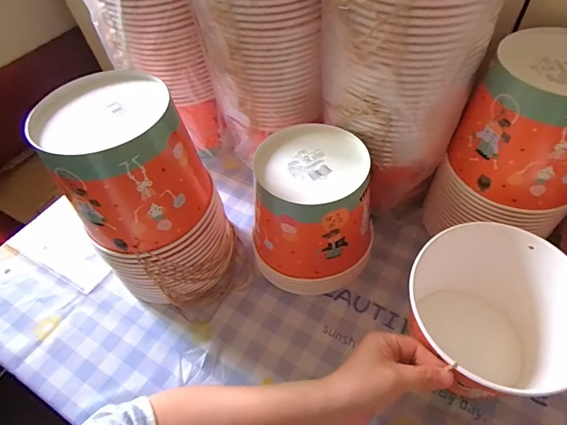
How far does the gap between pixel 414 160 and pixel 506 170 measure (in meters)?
0.098

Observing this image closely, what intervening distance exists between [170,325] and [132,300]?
0.072 meters

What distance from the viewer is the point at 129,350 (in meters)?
0.474

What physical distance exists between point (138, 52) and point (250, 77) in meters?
0.172

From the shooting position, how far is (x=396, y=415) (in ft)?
1.327

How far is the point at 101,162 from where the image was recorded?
1.056 ft

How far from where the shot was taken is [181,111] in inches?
22.14

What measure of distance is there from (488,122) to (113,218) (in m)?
0.398

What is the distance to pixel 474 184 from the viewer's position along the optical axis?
1.386 ft

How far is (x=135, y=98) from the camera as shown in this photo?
1.241ft

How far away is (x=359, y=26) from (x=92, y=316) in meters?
0.483

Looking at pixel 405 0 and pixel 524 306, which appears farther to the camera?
pixel 524 306

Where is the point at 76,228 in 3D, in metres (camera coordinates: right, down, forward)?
(-0.327, 0.026, 0.587)

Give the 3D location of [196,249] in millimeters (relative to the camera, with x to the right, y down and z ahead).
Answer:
(-105, 45, 451)

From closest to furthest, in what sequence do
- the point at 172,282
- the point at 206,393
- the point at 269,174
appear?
the point at 206,393 → the point at 269,174 → the point at 172,282

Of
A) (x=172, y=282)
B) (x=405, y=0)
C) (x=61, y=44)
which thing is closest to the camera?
(x=405, y=0)

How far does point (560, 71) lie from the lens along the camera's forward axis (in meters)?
0.356

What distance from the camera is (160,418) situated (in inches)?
13.54

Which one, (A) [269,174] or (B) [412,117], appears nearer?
(B) [412,117]

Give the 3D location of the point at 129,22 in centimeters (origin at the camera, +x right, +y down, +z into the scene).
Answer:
(-19.3, -23.9, 46.6)

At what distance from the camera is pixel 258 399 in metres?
0.343

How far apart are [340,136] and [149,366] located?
1.201 ft

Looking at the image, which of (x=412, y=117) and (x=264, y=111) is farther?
(x=264, y=111)
